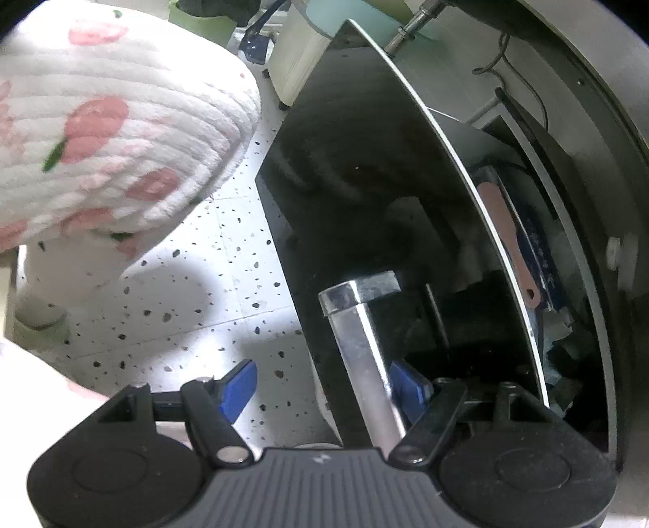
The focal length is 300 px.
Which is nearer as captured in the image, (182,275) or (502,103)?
(502,103)

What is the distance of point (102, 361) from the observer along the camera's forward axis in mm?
383

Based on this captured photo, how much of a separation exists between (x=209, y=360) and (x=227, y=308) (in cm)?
9.6

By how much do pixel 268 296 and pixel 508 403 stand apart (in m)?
0.506

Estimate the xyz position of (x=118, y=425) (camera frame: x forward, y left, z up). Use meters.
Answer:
(0.058, 0.052, -0.033)

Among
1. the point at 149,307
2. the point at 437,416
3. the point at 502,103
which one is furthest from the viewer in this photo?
the point at 149,307

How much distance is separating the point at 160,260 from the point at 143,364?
182 millimetres

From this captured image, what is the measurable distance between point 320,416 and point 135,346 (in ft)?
1.130

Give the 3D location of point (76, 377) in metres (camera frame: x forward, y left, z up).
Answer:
(0.352, 0.406, -0.133)

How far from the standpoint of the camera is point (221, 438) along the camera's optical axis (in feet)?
0.201

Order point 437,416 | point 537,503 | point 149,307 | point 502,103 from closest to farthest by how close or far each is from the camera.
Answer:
point 537,503 → point 437,416 → point 502,103 → point 149,307

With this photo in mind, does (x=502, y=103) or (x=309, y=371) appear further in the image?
(x=309, y=371)

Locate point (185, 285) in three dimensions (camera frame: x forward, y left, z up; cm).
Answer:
(48.3, 24.3, 1.7)

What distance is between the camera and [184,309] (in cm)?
47.3

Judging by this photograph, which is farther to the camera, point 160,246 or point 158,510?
point 160,246

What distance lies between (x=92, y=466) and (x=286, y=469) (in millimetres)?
43

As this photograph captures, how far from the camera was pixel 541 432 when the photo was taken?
0.180 ft

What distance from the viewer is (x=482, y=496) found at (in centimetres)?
4.1

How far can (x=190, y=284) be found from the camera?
1.602ft

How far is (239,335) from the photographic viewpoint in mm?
505

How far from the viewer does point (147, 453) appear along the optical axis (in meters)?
0.051

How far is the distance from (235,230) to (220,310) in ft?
0.526

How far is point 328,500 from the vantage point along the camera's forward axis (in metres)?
0.044
